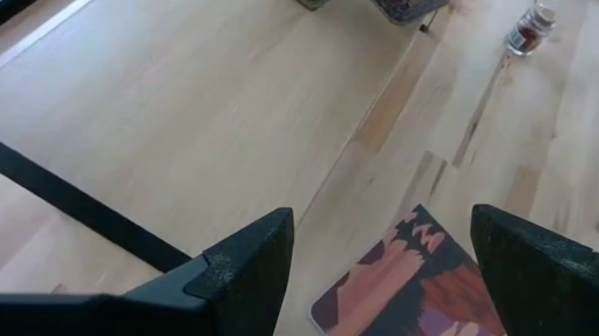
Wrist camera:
* **approach-axis distance from the jaw tips to the book:** 17 centimetres
* **fingertip centering move for the book:** right: 4 centimetres, then down: 19 centimetres
